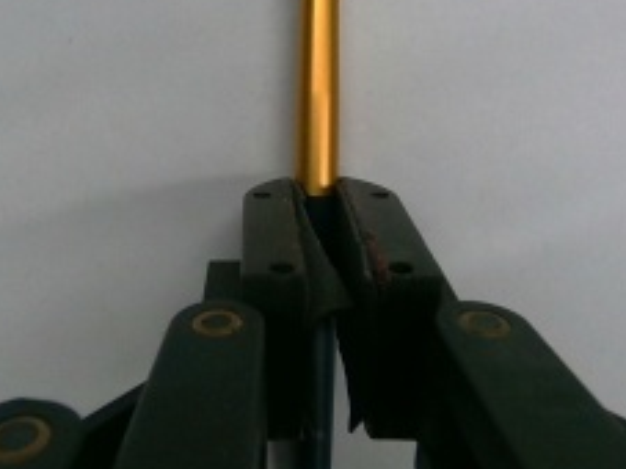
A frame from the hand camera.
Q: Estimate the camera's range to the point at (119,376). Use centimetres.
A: 10.9
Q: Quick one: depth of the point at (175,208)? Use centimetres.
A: 10.5
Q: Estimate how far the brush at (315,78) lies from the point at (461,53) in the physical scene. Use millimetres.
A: 27
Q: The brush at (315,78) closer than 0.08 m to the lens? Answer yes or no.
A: no
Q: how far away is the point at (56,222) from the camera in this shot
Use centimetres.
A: 10.2
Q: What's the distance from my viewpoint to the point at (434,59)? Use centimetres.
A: 10.7
